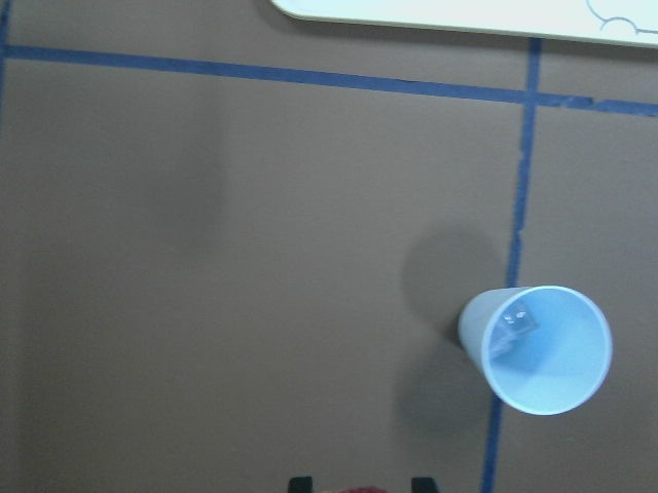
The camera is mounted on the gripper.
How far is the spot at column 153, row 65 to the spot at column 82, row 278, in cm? around 16.5cm
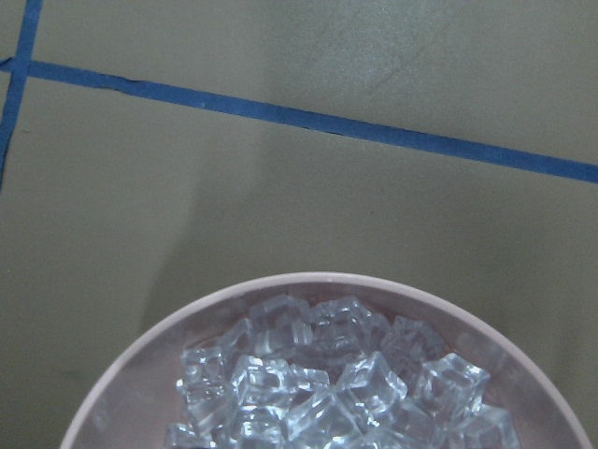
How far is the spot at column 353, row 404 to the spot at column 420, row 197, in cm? around 11.9cm
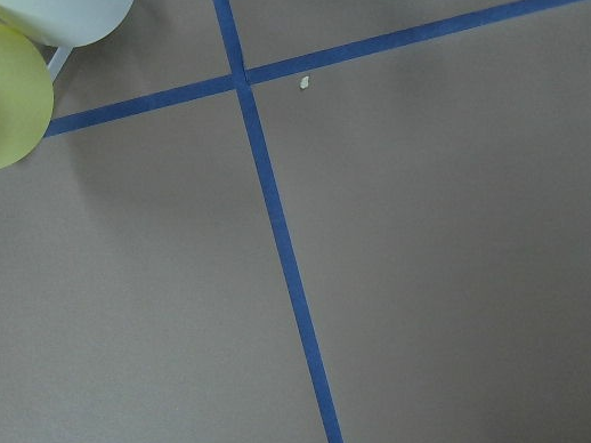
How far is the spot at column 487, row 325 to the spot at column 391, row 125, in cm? around 14.7cm
